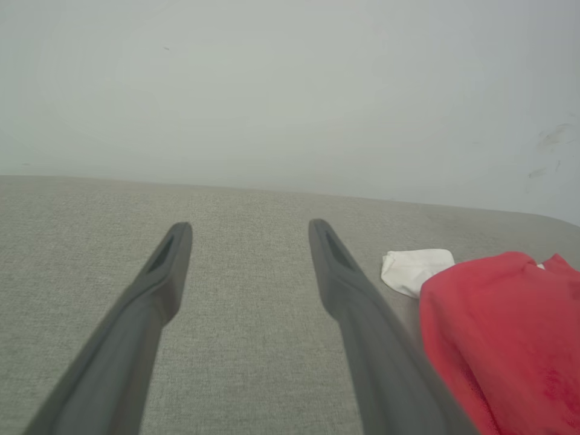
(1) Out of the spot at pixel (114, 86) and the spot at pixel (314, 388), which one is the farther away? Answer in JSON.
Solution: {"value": "spot at pixel (114, 86)"}
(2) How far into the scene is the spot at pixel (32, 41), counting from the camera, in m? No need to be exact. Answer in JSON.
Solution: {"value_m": 0.41}
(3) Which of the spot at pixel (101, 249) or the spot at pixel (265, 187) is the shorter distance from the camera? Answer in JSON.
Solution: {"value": "spot at pixel (101, 249)"}
